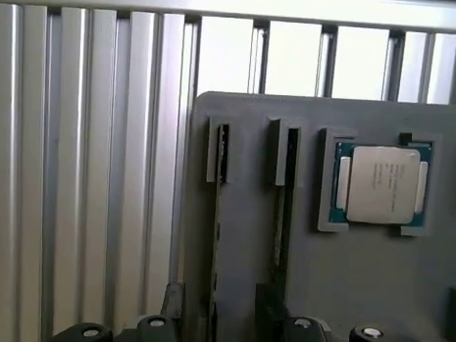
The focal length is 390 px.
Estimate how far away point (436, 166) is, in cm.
21.2
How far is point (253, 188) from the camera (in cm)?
22.5
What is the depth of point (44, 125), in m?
0.23
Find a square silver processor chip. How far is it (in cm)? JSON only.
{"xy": [384, 171], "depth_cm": 20.9}
